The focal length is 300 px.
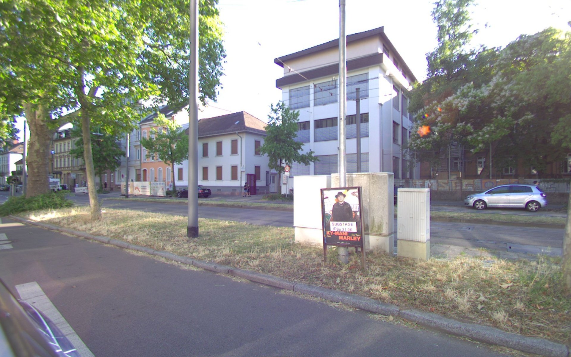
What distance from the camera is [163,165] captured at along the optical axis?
154 feet

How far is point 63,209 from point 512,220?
20.2 metres

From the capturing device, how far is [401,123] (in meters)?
33.9

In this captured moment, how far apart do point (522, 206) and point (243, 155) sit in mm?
27630

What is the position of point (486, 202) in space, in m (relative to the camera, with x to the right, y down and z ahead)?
(12.64, 1.49, 18.21)

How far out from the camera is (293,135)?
28.6 m

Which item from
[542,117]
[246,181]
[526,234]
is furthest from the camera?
[246,181]

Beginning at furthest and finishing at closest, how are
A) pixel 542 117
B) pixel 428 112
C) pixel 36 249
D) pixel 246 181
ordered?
pixel 246 181, pixel 542 117, pixel 428 112, pixel 36 249

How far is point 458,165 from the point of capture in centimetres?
4016

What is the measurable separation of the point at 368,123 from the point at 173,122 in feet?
101

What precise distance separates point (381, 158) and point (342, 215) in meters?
24.6

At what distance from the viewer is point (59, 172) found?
2847 inches

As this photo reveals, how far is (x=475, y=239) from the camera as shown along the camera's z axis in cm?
833

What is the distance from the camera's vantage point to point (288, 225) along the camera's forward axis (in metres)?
11.2

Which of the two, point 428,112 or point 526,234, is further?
point 428,112

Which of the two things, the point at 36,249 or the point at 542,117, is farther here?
the point at 542,117

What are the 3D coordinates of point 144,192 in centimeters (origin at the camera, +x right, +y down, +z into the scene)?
(-1822, 195, 3944)

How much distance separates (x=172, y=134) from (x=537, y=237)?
1430 inches

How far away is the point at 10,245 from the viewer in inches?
290

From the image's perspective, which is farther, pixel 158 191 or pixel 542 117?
pixel 158 191

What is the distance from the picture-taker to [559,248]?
702 centimetres

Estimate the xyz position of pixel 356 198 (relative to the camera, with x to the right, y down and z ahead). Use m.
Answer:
(1.11, 0.31, 4.39)

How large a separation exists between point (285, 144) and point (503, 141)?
20.0 m
